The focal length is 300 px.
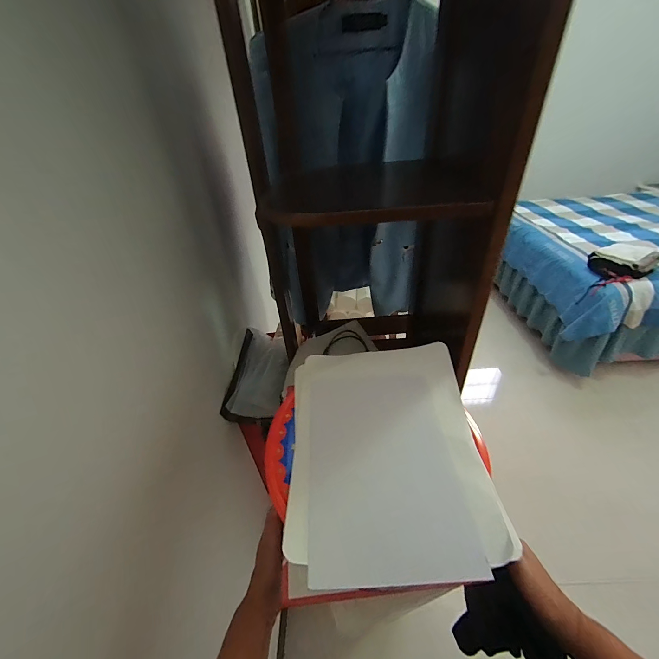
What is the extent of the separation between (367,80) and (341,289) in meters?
0.438

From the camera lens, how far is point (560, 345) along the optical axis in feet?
5.775

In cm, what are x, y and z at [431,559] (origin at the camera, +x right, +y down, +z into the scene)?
(9.0, 20.1, 26.2)

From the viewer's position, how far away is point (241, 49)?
0.344 meters

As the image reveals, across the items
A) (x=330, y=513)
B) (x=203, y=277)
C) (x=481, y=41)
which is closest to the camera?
(x=330, y=513)

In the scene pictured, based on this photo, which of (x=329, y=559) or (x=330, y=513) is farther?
(x=330, y=513)

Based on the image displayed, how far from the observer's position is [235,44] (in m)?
0.332

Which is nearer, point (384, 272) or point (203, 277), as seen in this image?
point (203, 277)

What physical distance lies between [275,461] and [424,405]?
0.610 feet

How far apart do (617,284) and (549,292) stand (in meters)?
0.319

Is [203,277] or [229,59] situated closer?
[229,59]

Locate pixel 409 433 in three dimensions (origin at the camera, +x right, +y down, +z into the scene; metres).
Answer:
(0.093, 0.121, 0.349)

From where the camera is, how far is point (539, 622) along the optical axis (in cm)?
29.2

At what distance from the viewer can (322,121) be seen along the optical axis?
1.843 feet

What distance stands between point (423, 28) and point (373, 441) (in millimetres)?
652

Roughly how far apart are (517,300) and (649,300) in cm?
71.9

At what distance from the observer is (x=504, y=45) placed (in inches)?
15.04

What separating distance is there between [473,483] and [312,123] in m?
0.625

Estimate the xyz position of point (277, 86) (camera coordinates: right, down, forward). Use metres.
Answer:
(-0.090, -0.422, 0.520)

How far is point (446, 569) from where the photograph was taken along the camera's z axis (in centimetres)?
25.3

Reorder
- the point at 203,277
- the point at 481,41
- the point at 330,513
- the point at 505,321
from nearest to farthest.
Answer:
1. the point at 330,513
2. the point at 481,41
3. the point at 203,277
4. the point at 505,321

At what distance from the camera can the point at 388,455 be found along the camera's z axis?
0.336 meters

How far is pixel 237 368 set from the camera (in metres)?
0.686
